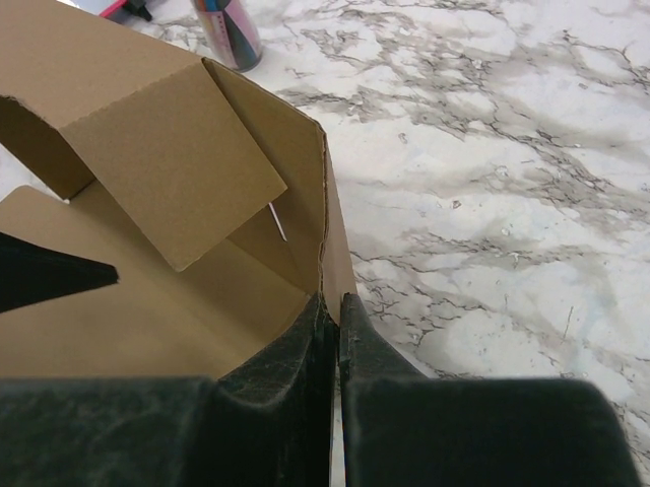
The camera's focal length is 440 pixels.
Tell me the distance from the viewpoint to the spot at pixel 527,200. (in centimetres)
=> 30.8 cm, roughly.
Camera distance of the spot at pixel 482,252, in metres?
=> About 0.298 m.
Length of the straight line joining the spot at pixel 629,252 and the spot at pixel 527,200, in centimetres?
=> Estimated: 7.3 cm.
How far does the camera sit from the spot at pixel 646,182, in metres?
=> 0.291 m or so.
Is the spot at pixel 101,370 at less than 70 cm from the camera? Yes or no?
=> yes
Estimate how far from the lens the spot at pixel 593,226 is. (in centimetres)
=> Around 28.6 cm.
